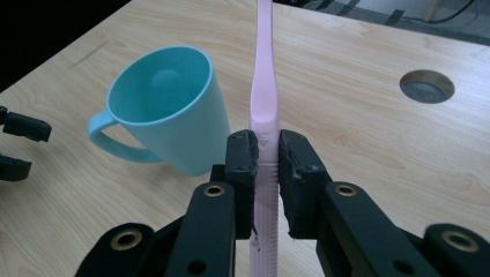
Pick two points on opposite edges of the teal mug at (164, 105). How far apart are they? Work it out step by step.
Physical span ≈ 11.5 cm
Edge pixels: (150, 162), (180, 47)
Apparent span = sqrt((180 - 150)^2 + (162 - 47)^2) = 119 px
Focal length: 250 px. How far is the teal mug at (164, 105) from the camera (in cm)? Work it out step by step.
Depth = focal length * physical span / apparent span = 250 * 11.5 / 119 = 24.2 cm
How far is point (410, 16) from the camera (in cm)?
129.6
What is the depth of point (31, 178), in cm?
30.1
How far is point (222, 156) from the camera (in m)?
0.25
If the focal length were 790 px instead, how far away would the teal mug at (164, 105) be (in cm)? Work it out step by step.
Depth = focal length * physical span / apparent span = 790 * 11.5 / 119 = 76.3 cm
